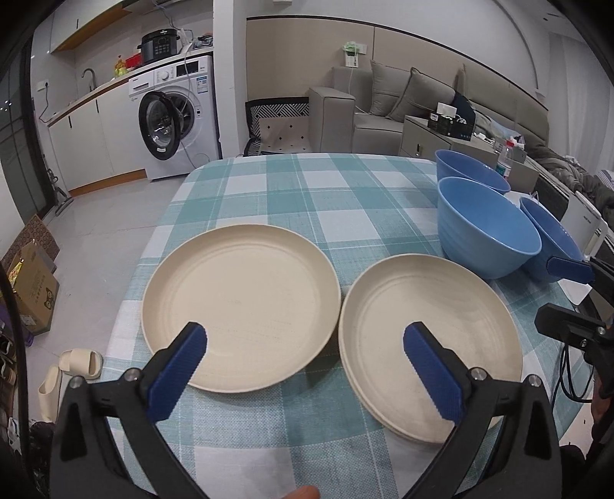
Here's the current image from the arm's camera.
**Question:** Give the pixel coordinates of the sofa.
**Answer:** <383, 103>

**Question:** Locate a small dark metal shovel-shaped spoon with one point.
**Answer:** No small dark metal shovel-shaped spoon in this image

**Question:** depth of the surface at <289, 93> relative to the washing machine at <177, 119>, how much more
(in cm) Spell it out.
**Answer:** Sixty-two centimetres

**Question:** In this picture, how far from the camera is the table at <307, 184>? (in cm) Spell it out.
**Answer:** Forty-two centimetres

